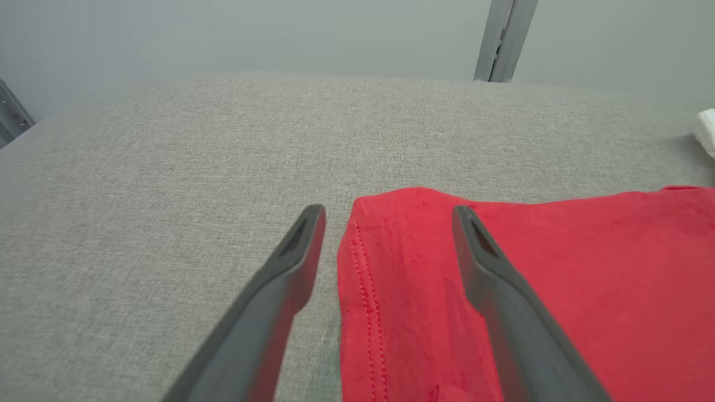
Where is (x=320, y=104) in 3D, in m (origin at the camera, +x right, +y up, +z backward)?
(-0.030, 0.082, -0.270)

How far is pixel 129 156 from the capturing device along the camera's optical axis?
8.93 inches

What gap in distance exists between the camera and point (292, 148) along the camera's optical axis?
223mm

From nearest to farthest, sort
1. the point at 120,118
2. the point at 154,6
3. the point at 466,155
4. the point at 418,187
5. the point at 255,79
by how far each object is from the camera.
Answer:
the point at 418,187, the point at 466,155, the point at 120,118, the point at 255,79, the point at 154,6

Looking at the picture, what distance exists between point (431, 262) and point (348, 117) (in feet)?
0.492

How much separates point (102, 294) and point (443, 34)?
575 mm

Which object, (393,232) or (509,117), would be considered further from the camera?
(509,117)

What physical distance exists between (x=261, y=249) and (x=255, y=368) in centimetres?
10.8

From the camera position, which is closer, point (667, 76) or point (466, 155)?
point (466, 155)

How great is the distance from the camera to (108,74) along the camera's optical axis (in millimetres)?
617

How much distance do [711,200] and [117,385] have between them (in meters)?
0.315

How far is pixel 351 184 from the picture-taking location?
19.7 cm

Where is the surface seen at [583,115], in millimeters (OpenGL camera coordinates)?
(194, 74, -255)

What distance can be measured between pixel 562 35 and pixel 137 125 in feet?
2.088

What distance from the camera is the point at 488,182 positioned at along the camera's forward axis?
0.637 ft

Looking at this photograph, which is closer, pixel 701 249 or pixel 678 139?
pixel 701 249

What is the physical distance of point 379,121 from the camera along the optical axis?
24.6cm

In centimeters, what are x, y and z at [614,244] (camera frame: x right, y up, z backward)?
(13.6, -2.3, -15.6)

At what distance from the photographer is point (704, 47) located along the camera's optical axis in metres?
0.503

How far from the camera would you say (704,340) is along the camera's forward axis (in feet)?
0.401

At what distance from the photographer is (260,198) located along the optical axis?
19.2 cm

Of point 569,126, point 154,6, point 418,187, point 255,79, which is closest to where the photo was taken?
point 418,187

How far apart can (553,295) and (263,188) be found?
0.548ft
